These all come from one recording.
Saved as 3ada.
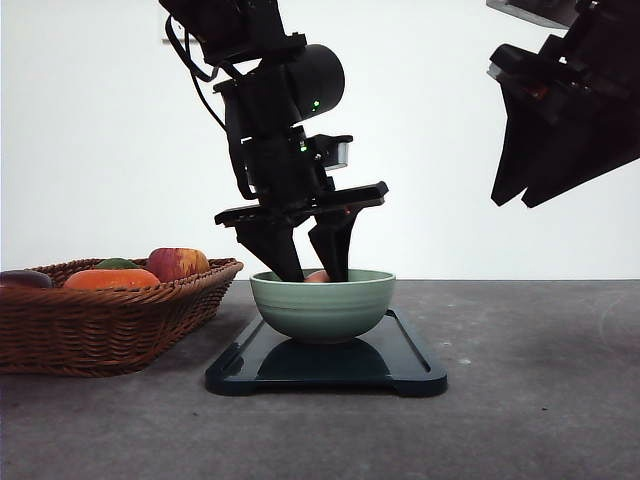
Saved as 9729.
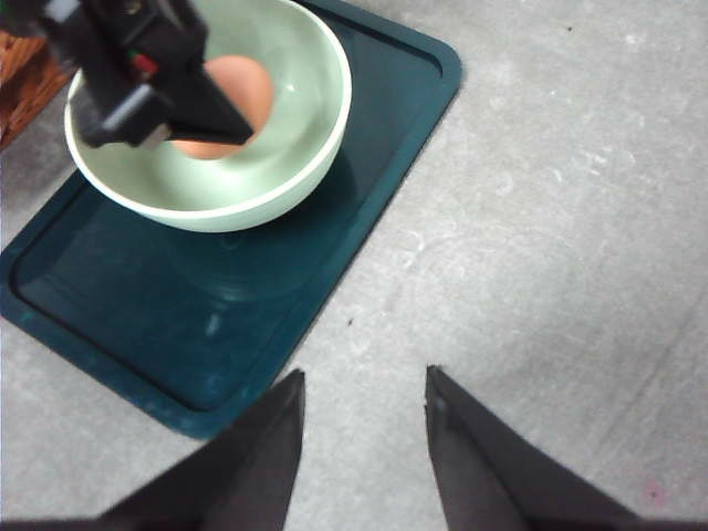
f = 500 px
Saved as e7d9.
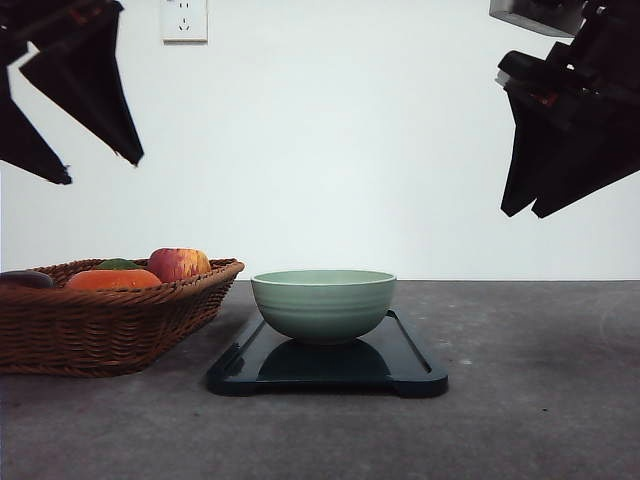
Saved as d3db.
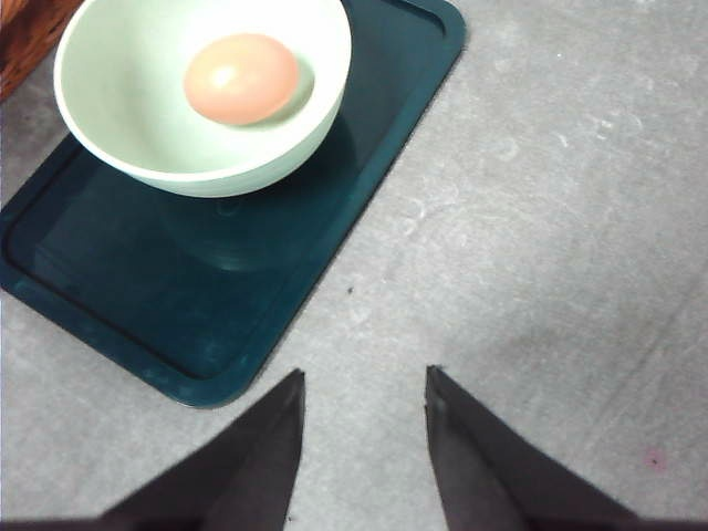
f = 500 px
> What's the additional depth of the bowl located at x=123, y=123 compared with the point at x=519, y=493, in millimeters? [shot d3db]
It's 181 mm farther away.
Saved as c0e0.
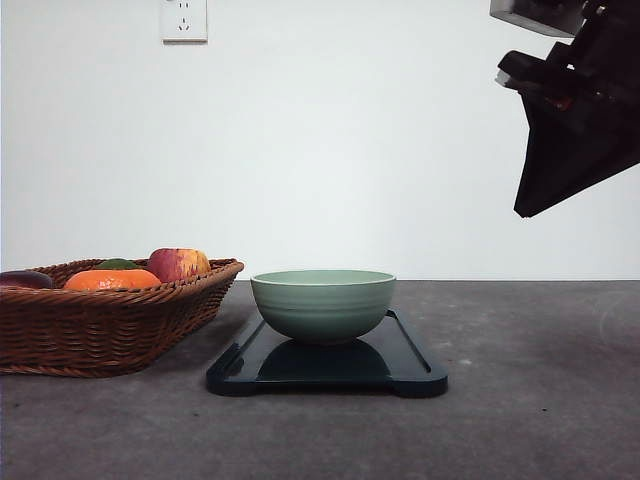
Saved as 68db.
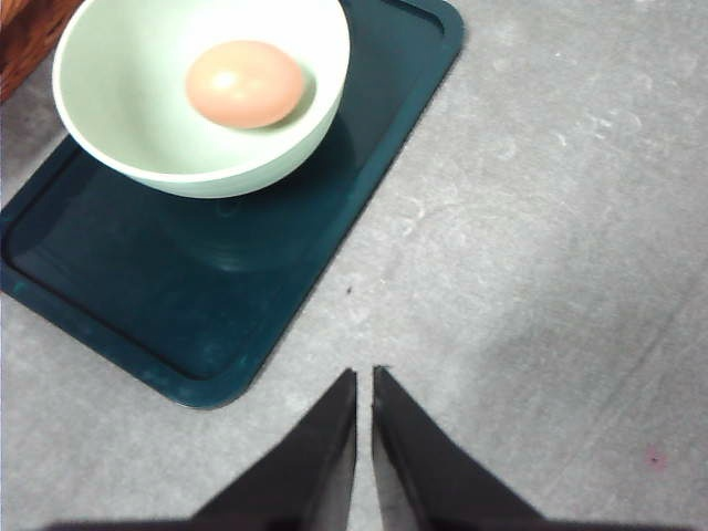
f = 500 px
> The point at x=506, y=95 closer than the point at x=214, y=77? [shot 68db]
No
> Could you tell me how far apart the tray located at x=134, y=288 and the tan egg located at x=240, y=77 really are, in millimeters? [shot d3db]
They're about 117 mm apart.
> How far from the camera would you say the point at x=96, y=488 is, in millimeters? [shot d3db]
225 mm or so.
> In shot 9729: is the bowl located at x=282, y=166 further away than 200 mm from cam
Yes
